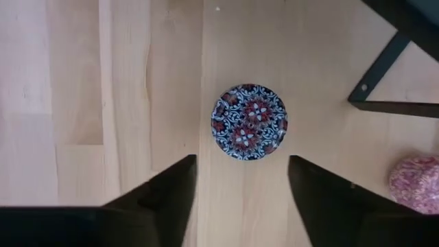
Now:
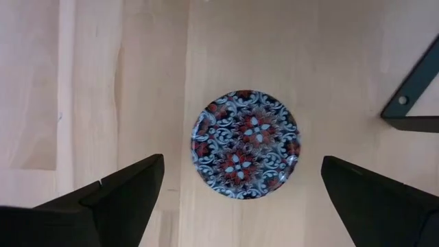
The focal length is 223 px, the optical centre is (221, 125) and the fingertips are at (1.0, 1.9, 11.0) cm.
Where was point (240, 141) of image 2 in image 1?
[245, 120]
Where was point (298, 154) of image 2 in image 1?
[286, 128]
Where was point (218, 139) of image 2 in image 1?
[230, 119]
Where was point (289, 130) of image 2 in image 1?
[279, 112]
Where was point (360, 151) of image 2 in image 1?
[331, 127]
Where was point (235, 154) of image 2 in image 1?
[242, 129]
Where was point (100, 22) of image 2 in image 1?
[133, 29]
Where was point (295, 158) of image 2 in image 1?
[284, 131]
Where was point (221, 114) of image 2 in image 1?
[232, 102]
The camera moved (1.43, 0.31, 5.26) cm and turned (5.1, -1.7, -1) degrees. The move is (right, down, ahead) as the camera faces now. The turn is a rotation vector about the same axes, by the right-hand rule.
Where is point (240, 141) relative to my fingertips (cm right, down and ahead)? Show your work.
In image 1: (245, 120)
Lens distortion: small
Without the rotation = (245, 120) rotated by (-5.1, 1.7, 1) degrees = (252, 140)
Parallax in x = 252 − 240 = 12 px
Pixels from centre = 252 − 221 = 31 px
Depth = (focal length × move right − pixels from centre × move ahead) / parallax = (223 × 1.43 − 31 × 5.26) / 12 = (318.89 − 163.06) / 12 = 155.83 / 12 = 13.0 cm
Right of the camera = (x − centre x) × depth / focal length = (240 − 221) × 13.0 / 223 = 1.1 cm
Down from the camera = (y − centre y) × depth / focal length = (141 − 125) × 13.0 / 223 = 0.9 cm
From the fingertips = (right, down, depth) − fingertips = (1.1, 0.9, 13.0) − (1.0, 1.9, 11.0) = (0.1, -1.0, 2.0) cm
If I closed now, would that point be between the fingertips? no
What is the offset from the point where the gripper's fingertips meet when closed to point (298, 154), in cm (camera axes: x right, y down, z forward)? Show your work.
In image 1: (286, 128)
Lens distortion: small
Without the rotation = (286, 128) rotated by (-5.1, 1.7, 1) degrees = (293, 149)
Parallax in x = 293 − 298 = -5 px, too small to triangulate
Depth ≈ 12.4 cm
Right of the camera = (x − centre x) × depth / focal length = (298 − 221) × 12.4 / 223 = 4.3 cm
Down from the camera = (y − centre y) × depth / focal length = (154 − 125) × 12.4 / 223 = 1.6 cm
From the fingertips = (right, down, depth) − fingertips = (4.3, 1.6, 12.4) − (1.0, 1.9, 11.0) = (3.3, -0.3, 1.4) cm
If I closed now, would that point be between the fingertips? maybe
